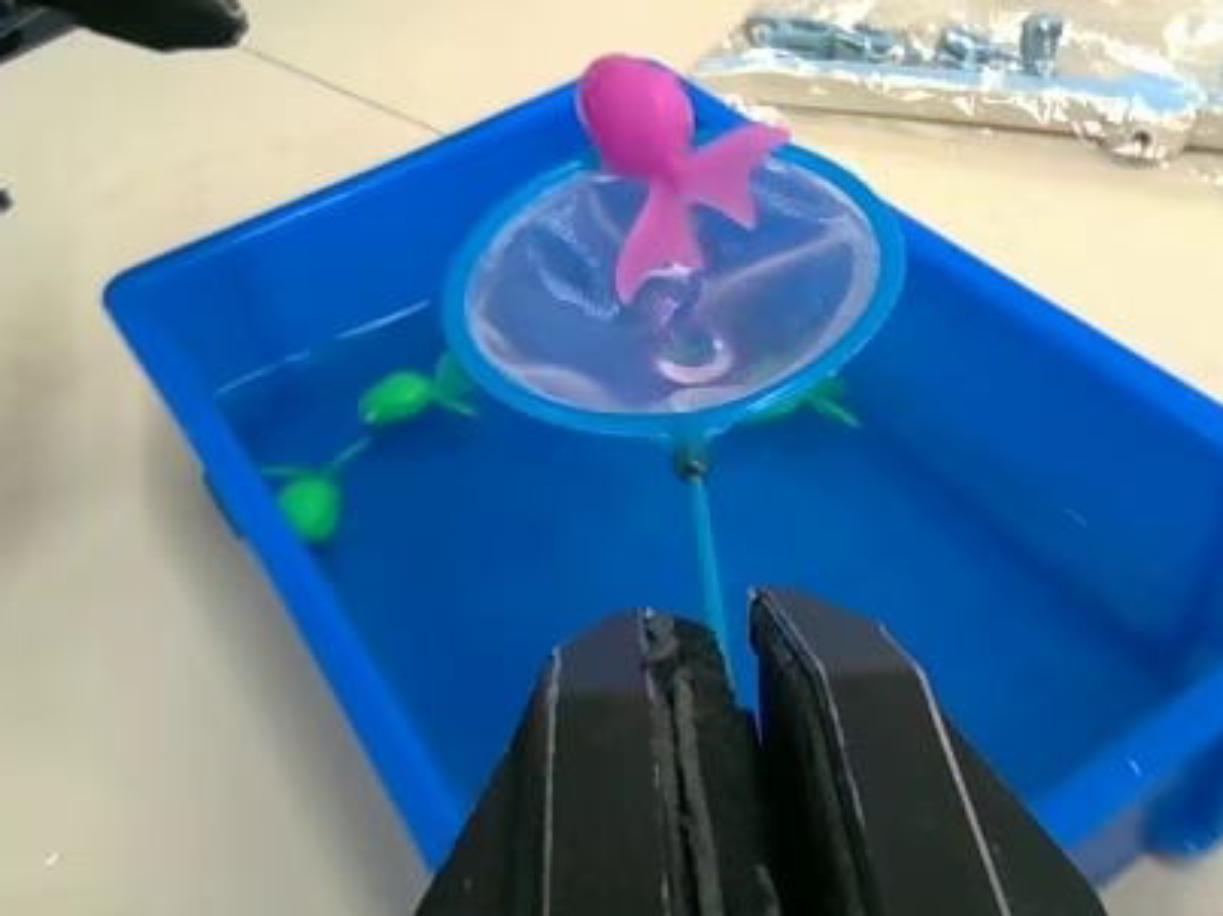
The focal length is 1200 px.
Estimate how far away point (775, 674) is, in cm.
7.8
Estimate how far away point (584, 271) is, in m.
0.192
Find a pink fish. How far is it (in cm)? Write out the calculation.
Location: (632, 104)
Opposite edges: (629, 176), (786, 141)
Size in the image = sqrt((786 - 629)^2 + (176 - 141)^2) = 161 px
Actual size: about 2.7 cm
Depth = focal length * actual size / size in the image = 1200 * 2.7 / 161 = 20.1 cm
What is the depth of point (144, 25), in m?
0.267
